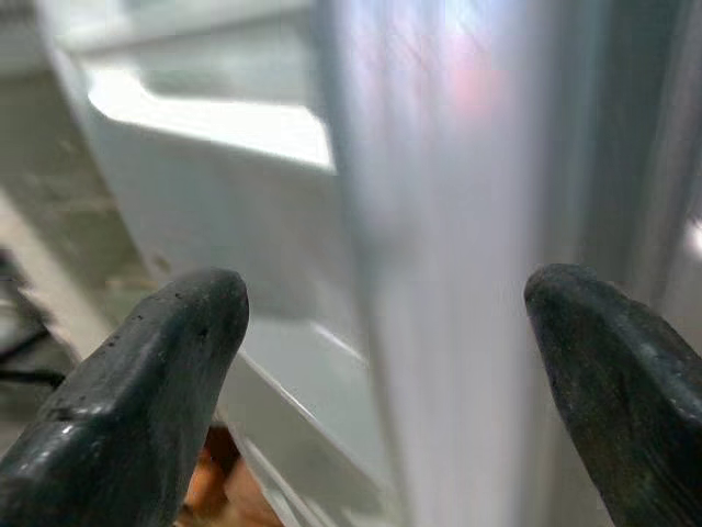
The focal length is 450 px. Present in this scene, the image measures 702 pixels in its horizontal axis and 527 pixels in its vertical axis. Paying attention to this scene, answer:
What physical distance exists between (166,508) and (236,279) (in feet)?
0.155

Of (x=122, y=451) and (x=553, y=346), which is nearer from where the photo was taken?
(x=122, y=451)

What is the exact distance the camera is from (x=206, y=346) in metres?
0.077

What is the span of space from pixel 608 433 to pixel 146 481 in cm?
7.2

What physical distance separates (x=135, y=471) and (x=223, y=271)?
48mm

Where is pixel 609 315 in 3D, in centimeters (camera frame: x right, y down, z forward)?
(4.3, 0.9, 7.3)

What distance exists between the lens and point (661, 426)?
0.061 meters

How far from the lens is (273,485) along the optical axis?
1.815 feet

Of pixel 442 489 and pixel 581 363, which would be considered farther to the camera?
pixel 442 489

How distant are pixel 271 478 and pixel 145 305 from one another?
1.749 ft

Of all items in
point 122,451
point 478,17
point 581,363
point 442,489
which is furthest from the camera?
point 442,489

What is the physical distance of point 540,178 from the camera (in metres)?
0.145

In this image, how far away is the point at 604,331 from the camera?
0.239 feet

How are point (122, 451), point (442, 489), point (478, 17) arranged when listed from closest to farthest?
point (122, 451)
point (478, 17)
point (442, 489)

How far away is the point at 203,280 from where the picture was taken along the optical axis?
8.9 centimetres

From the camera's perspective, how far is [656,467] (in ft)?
0.202

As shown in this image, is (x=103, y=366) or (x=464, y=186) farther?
(x=464, y=186)

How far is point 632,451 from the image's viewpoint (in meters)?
0.067

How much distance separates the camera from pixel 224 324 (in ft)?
0.281

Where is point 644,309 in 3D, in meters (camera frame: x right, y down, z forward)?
(0.049, 0.008, 0.073)

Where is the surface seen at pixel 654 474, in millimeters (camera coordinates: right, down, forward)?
(43, 30, 62)

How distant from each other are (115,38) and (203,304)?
0.301 m
